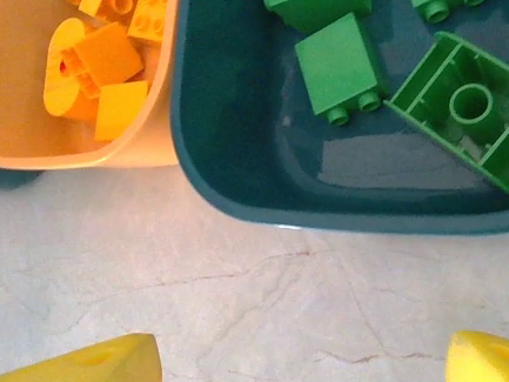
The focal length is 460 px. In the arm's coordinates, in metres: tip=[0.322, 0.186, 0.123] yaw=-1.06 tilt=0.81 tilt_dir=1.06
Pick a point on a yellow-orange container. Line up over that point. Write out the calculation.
Yellow-orange container: pixel (18, 122)
Spot straight below the gripper: (433, 317)
Offset right in the picture ~ -0.234 m
Offset up in the picture ~ 0.112 m
Picture right, in the arm's axes = (cos(yaw), sin(yaw)) = (cos(-1.06), sin(-1.06)) = (0.489, -0.872)
Picture up, in the arm's axes = (-sin(yaw), cos(yaw)) = (0.872, 0.489)
Move = offset right * picture right + offset up * picture up = -0.234 * (0.489, -0.872) + 0.112 * (0.872, 0.489) = (-0.017, 0.259) m
New position = tip + move = (0.322, 0.186) + (-0.017, 0.259) = (0.305, 0.445) m
Distance to move = sqrt((-0.017)**2 + 0.259**2) = 0.260 m
Already lined up (within 0.02 m)? 0.260 >= 0.02, so no
